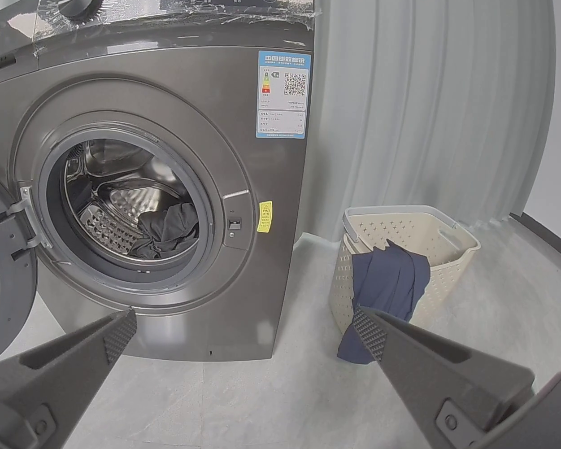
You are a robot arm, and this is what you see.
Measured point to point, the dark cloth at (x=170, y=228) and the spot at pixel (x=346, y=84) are eighty centimetres apart.
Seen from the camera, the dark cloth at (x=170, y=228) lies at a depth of fifty-four centimetres.
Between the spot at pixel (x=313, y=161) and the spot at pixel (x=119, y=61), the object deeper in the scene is the spot at pixel (x=313, y=161).
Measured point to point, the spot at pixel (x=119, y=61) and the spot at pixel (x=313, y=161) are eighty-two centimetres apart.
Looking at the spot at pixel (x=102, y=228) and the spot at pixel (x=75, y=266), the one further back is the spot at pixel (x=102, y=228).
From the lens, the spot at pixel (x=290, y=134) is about thirty centimetres away.
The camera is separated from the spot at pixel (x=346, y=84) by seventy-eight centimetres.
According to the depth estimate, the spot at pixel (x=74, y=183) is forty-eight centimetres from the camera.
